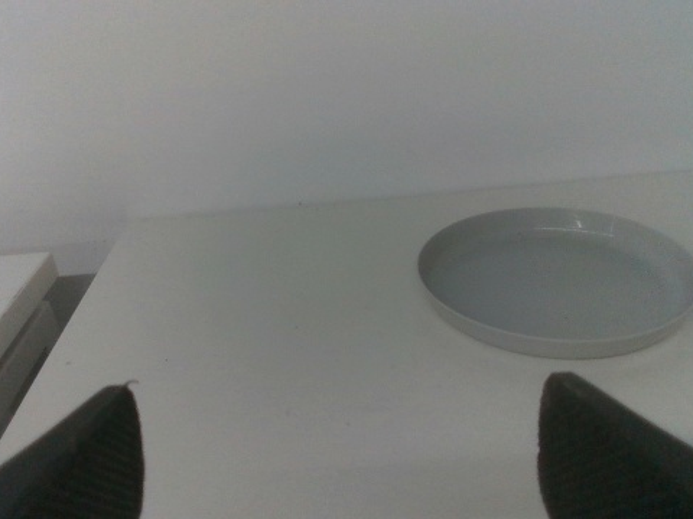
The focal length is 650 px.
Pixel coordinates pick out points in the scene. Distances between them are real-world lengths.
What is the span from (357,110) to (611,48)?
0.757ft

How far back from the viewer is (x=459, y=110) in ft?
2.02

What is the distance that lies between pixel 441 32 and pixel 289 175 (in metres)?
0.19

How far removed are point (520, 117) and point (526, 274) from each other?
0.614ft

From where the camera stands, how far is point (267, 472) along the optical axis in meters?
0.35

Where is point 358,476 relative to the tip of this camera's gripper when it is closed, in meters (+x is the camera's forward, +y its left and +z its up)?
(0.226, -0.008, -0.083)

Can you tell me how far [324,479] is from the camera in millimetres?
345

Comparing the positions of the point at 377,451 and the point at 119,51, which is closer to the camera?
the point at 377,451

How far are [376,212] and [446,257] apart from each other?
116mm

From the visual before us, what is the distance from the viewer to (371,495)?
334 mm

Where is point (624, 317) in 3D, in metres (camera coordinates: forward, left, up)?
(0.447, -0.185, -0.039)

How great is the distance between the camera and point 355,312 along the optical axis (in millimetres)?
481

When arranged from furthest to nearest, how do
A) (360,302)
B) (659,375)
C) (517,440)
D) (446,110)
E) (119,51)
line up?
(446,110)
(119,51)
(360,302)
(659,375)
(517,440)

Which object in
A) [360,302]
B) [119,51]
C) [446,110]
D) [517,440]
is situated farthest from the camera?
[446,110]

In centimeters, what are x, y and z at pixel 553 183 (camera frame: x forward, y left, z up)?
(65.5, -20.3, 7.5)

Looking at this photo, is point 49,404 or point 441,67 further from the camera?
point 441,67

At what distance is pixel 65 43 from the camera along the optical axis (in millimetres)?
569

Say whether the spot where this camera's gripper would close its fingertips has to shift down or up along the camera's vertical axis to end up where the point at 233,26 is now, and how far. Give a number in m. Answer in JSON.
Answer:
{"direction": "up", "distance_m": 0.235}

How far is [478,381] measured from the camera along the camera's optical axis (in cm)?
40.4

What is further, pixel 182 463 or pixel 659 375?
pixel 659 375

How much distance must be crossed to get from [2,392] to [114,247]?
0.17 meters

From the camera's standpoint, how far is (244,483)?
1.139ft

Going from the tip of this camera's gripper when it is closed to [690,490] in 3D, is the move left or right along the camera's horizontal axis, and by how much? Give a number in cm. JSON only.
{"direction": "right", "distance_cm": 4.2}

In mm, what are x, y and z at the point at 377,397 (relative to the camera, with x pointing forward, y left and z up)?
(398, -19, -84)

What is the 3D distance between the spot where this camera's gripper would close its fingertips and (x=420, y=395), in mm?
285

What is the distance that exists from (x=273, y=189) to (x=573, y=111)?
293mm

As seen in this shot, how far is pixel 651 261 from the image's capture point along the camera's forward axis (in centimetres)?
50.4
